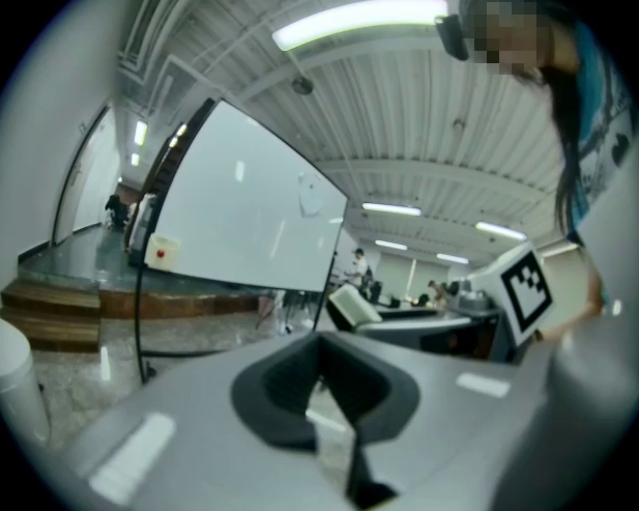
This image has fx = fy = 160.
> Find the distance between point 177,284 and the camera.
Point 177,284 sits 5.0 ft from the camera.
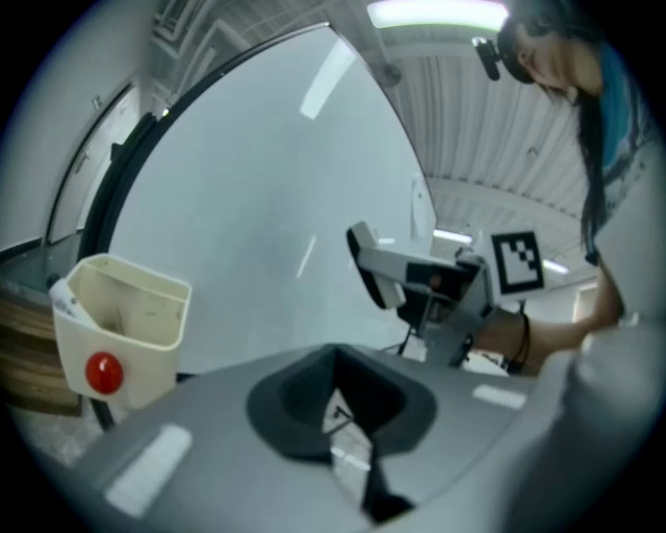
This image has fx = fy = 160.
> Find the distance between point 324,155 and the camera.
Point 324,155 sits 0.9 ft from the camera.
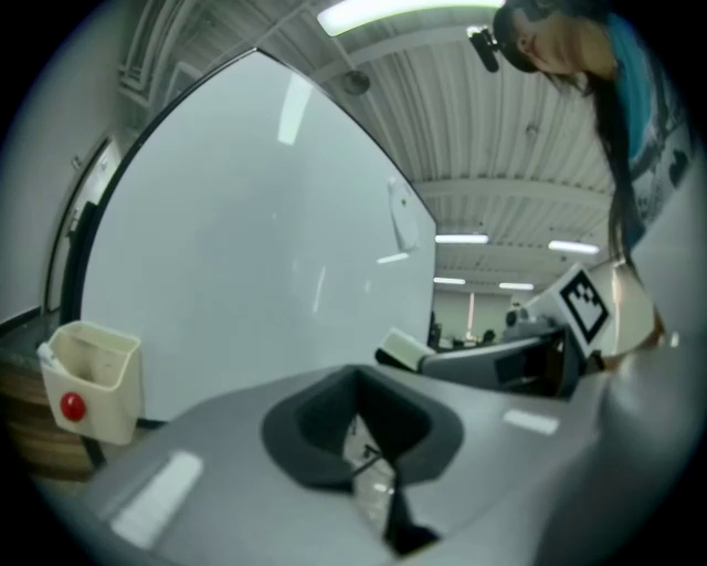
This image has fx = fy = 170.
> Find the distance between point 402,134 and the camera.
Point 402,134 sits 4.6 ft from the camera.
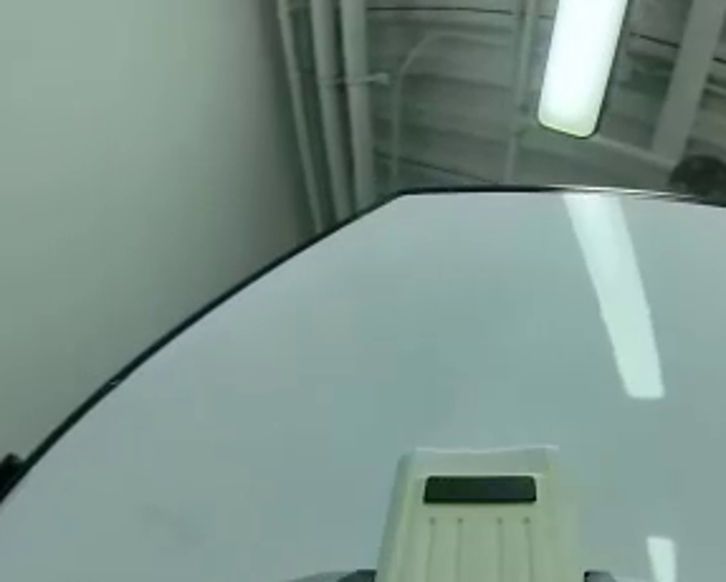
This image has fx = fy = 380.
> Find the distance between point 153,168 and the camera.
Point 153,168 sits 5.3 ft from the camera.
